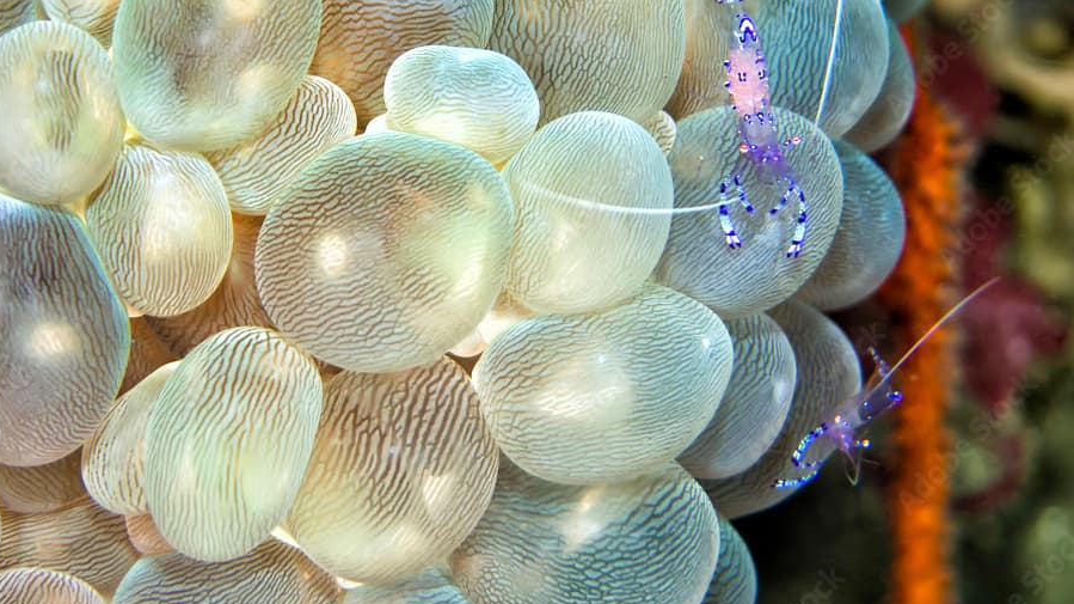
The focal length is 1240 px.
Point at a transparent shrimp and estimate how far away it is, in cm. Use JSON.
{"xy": [759, 111], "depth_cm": 10.5}
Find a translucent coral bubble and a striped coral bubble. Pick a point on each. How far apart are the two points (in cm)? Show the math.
Translucent coral bubble: pixel (12, 328), depth ~ 8.9 cm
Striped coral bubble: pixel (231, 443), depth ~ 8.6 cm
Gap in the image plane ~ 1.8 cm
Depth gap = 8.9 - 8.6 = 0.3 cm
Straight-line distance = sqrt(gap in the image plane**2 + depth gap**2) = sqrt(1.8**2 + 0.3**2) = 1.8 cm
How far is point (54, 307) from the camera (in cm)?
9.0
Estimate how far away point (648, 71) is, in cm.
10.2
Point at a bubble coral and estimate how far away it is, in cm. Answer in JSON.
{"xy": [215, 24], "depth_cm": 9.0}
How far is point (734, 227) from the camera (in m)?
0.102
